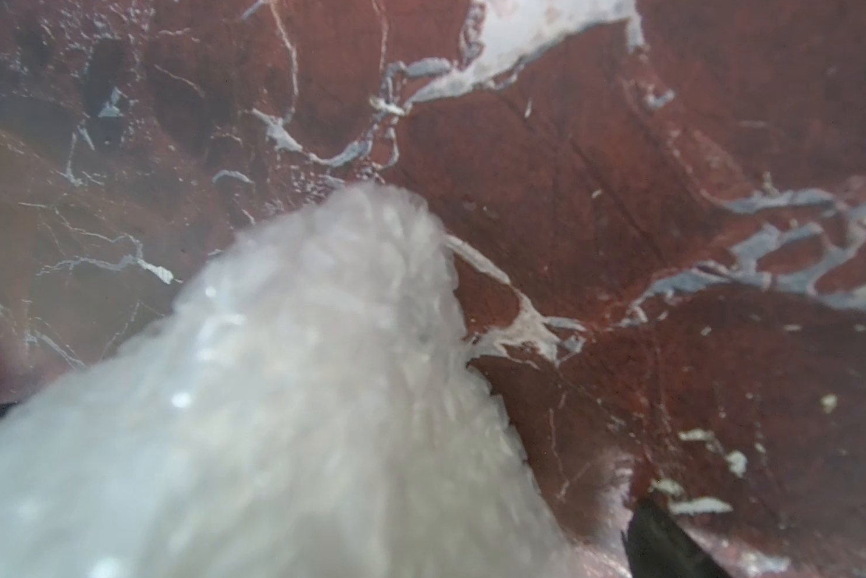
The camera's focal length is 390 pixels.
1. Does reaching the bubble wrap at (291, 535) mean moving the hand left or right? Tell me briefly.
Left!
